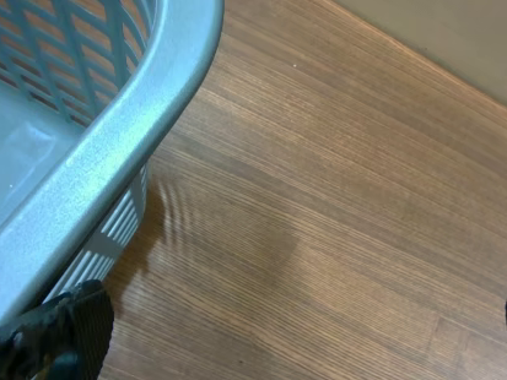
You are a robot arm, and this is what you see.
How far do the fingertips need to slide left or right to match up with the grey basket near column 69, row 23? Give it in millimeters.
Left 128 millimetres

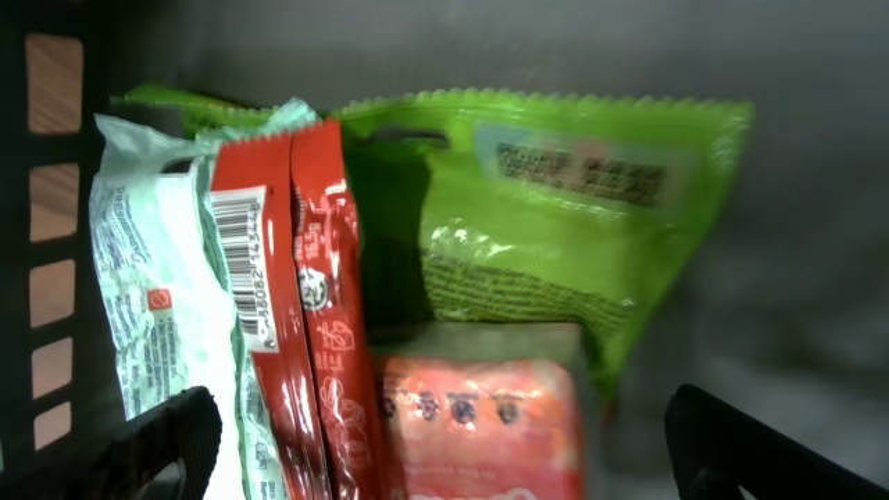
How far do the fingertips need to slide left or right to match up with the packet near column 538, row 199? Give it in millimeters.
Right 24 millimetres

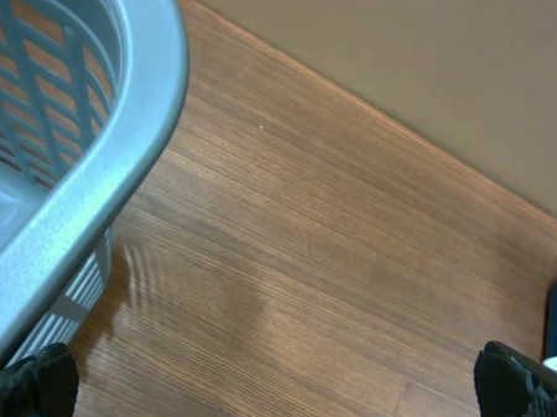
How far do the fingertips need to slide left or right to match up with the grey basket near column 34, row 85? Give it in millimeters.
Left 129 millimetres

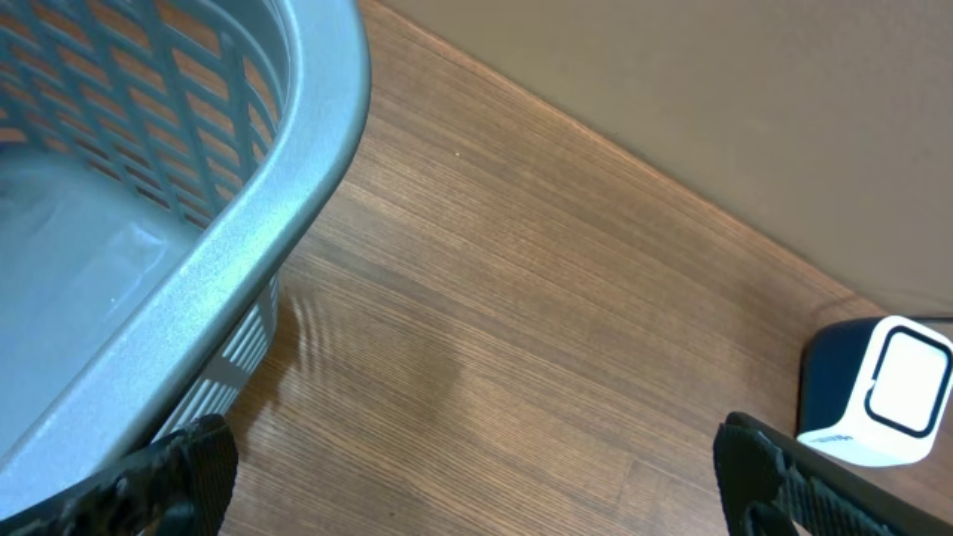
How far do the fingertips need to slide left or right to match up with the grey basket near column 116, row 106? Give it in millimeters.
Left 184 millimetres

